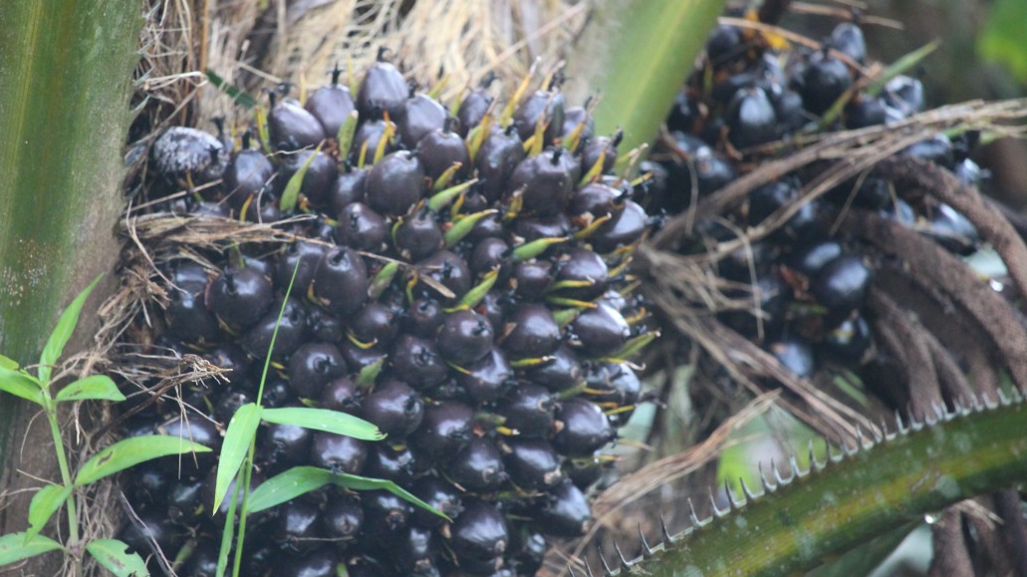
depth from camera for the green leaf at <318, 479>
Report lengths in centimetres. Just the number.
90.6
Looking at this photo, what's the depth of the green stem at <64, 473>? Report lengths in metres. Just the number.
0.857
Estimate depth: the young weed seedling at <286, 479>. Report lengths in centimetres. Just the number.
90.2
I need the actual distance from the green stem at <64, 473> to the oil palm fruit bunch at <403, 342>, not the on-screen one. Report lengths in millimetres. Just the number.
218
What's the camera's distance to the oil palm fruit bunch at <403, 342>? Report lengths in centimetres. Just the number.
94.5
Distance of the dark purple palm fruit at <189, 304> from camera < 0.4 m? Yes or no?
No.
